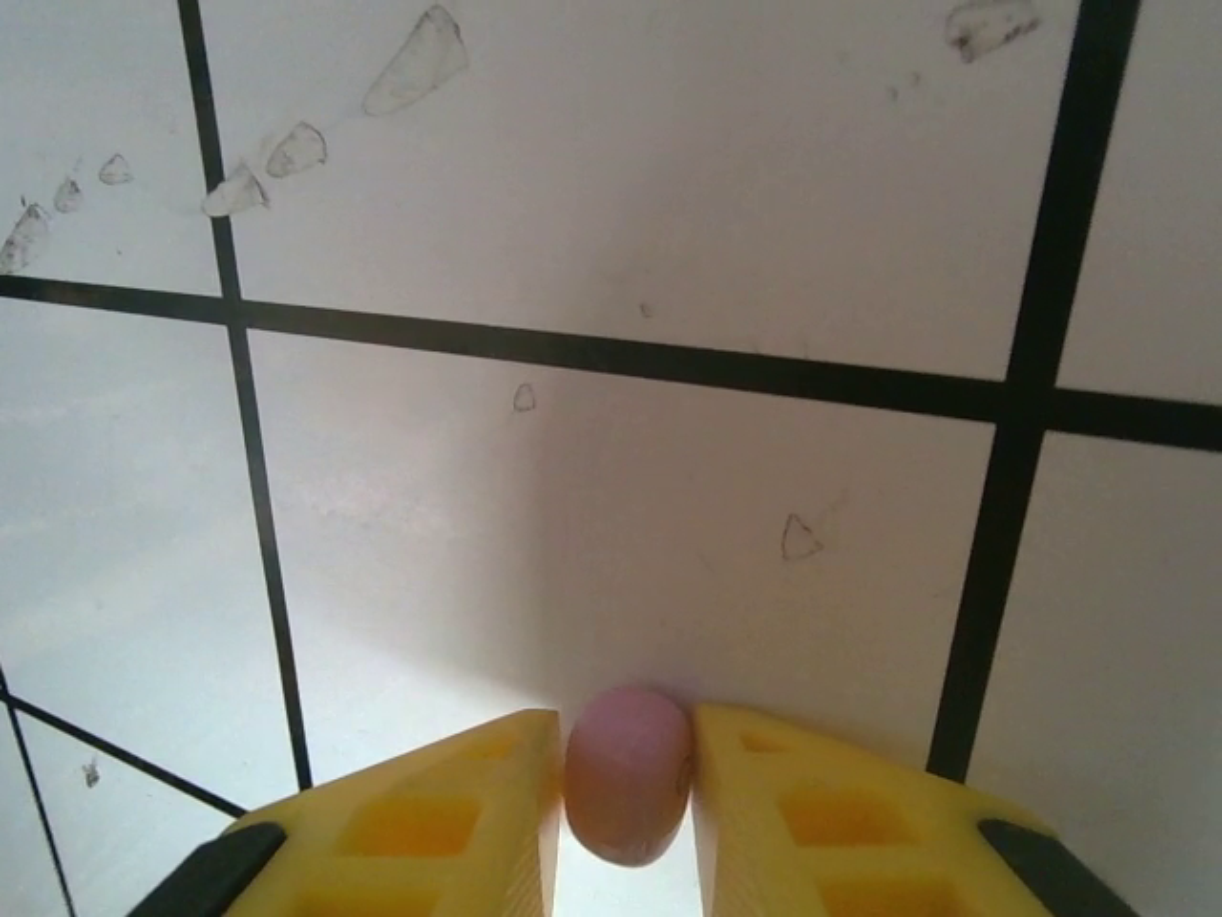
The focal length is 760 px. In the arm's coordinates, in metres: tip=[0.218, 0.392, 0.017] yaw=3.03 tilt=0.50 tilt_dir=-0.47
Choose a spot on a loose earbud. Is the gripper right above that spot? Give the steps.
Loose earbud: at (627, 774)
Where the gripper would land: (627, 745)
Offset right in the image ~ 0.004 m
Offset up in the image ~ 0.001 m
Image right, in the arm's axes = (cos(yaw), sin(yaw)) = (cos(3.03), sin(3.03)) = (-0.994, 0.111)
Image up, in the arm's axes = (-sin(yaw), cos(yaw)) = (-0.111, -0.994)
Move = offset right * image right + offset up * image up = 0.004 * (-0.994, 0.111) + 0.001 * (-0.111, -0.994) = (-0.004, -0.001) m
Goal = tip + move = (0.218, 0.392) + (-0.004, -0.001) = (0.214, 0.391) m
Distance to move = sqrt((-0.004)**2 + (-0.001)**2) = 0.004 m
Lined up (within 0.02 m)? 0.004 < 0.02, so yes
